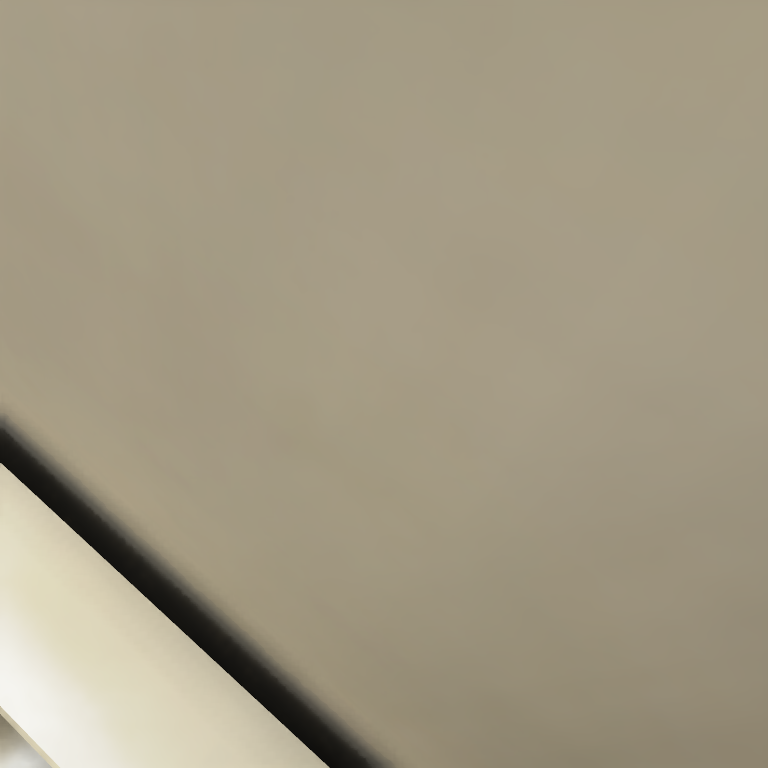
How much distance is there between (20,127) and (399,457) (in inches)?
6.02

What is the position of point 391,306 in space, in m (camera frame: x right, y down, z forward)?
(0.002, -0.018, 0.155)

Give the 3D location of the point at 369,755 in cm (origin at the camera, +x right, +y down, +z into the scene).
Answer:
(-0.8, 20.0, 36.5)

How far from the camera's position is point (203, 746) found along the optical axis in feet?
1.11

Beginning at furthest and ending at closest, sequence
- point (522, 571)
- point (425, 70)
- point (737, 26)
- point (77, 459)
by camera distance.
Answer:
point (77, 459) → point (522, 571) → point (425, 70) → point (737, 26)

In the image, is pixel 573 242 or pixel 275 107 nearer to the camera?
pixel 573 242

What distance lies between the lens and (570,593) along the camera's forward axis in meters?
0.18

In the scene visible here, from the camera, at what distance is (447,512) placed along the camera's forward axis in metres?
0.19

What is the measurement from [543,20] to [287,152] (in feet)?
0.21

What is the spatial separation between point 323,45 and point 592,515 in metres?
0.11

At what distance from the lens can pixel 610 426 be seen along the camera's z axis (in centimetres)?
13.7

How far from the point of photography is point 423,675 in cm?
26.3

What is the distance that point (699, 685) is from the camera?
0.17 metres

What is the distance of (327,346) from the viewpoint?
0.585 feet

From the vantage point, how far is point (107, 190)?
0.20 m

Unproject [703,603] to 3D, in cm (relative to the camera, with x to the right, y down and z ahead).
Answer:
(7.1, 4.9, 15.0)

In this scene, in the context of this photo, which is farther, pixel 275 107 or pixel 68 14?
pixel 68 14

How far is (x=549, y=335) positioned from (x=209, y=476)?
0.18 m

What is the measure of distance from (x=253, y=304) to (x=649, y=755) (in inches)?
6.86

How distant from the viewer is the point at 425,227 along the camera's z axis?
136 millimetres

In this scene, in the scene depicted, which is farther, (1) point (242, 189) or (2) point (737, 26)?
(1) point (242, 189)

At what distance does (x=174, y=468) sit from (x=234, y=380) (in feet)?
0.31

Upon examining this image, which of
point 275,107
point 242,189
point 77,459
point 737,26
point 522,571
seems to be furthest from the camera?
point 77,459
